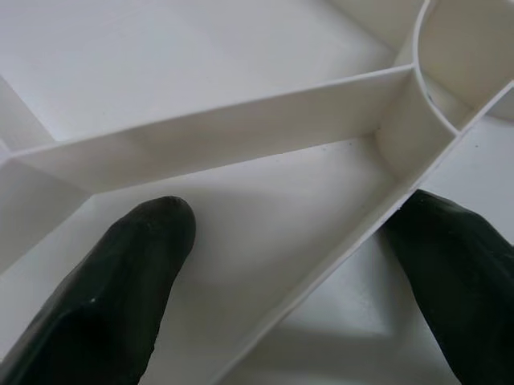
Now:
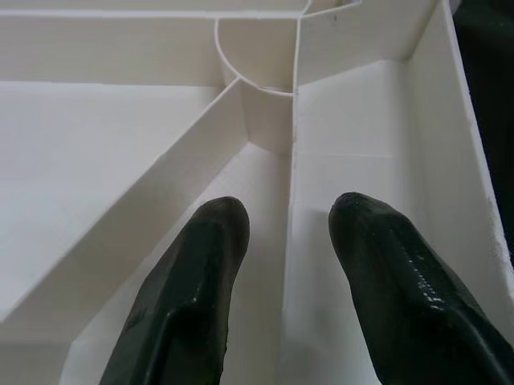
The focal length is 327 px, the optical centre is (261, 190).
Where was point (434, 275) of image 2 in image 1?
on the gripper
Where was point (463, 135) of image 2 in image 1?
out of view
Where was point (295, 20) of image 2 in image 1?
out of view
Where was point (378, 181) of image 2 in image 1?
out of view
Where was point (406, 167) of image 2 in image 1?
out of view
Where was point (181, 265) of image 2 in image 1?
on the gripper
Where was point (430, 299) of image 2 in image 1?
on the gripper
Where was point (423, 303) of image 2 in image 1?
on the gripper
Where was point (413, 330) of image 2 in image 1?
on the gripper
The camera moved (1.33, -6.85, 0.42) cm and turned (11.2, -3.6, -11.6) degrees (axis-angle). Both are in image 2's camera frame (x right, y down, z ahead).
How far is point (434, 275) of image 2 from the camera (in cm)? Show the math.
Match in image 1: it moves with the camera, so can't triangulate
Depth by eye ≈ 5.9 cm
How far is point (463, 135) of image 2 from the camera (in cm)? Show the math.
Match in image 1: out of view, so can't triangulate
Depth by eye ≈ 10.4 cm
